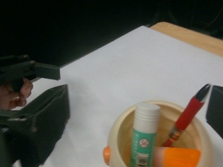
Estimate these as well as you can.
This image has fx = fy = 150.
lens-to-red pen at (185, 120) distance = 14 cm
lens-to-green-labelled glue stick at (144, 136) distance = 15 cm
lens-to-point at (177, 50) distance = 38 cm
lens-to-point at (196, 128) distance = 14 cm
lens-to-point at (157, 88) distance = 31 cm
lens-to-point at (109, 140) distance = 16 cm
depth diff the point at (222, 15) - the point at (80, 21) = 31 cm
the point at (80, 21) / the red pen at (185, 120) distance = 87 cm
